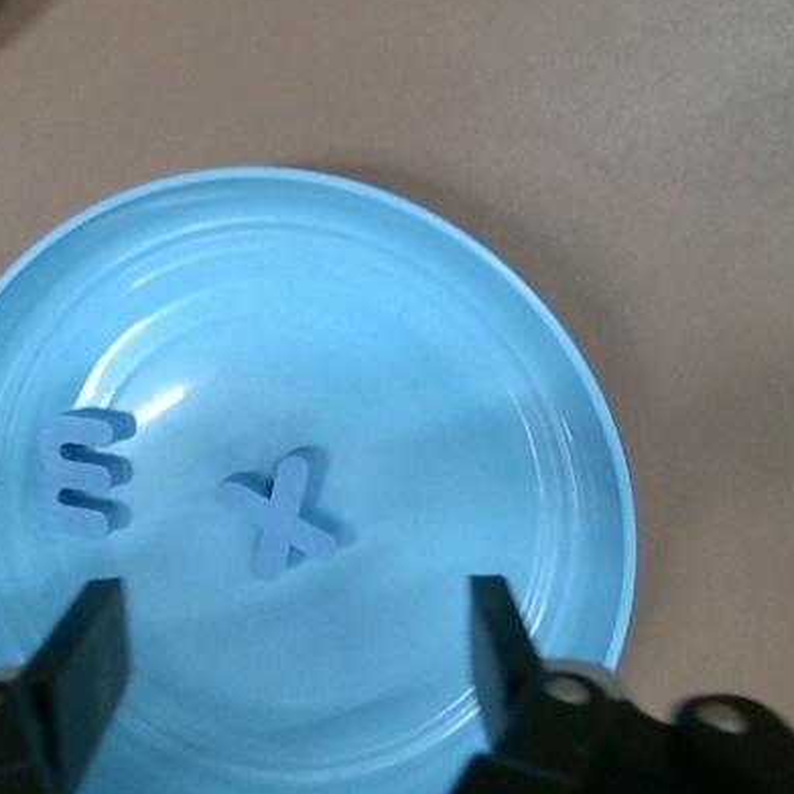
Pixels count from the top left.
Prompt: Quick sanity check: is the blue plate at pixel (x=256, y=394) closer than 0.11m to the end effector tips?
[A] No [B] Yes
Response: B

